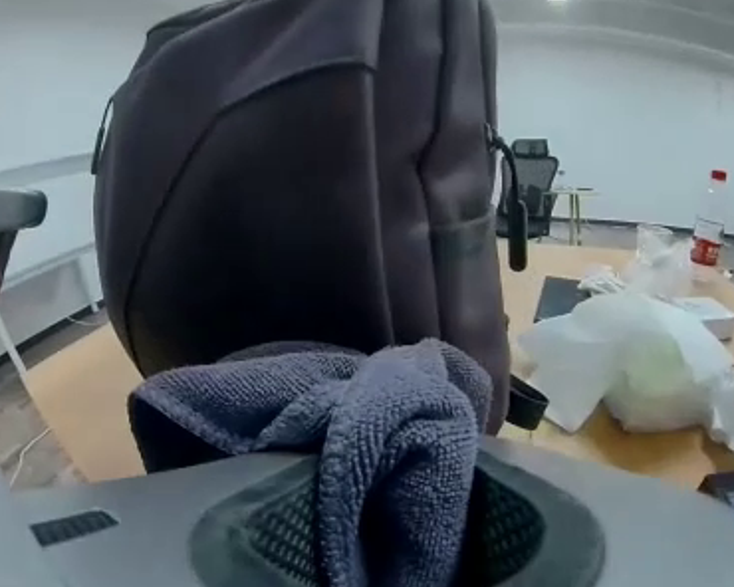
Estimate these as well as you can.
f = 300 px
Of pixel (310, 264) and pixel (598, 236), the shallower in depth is pixel (310, 264).
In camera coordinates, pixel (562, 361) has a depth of 24.2 centimeters.
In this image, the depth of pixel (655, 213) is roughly 312.0 centimeters.
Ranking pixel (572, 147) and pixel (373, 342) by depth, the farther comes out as pixel (572, 147).
